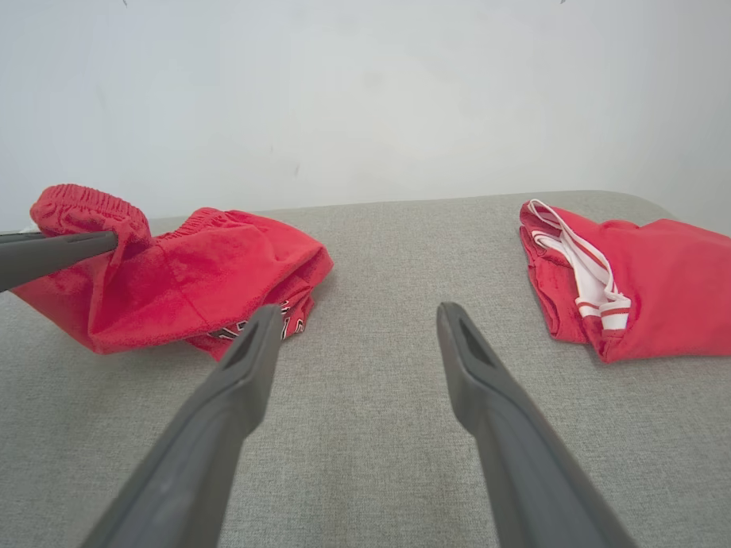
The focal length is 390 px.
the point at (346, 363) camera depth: 26.1 centimetres
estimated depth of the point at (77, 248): 21.3 centimetres
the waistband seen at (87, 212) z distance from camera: 23.3 centimetres
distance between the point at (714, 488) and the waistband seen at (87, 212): 37.8 centimetres
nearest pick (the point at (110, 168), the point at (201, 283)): The point at (201, 283)
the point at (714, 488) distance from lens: 18.2 centimetres
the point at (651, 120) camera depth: 57.9 centimetres
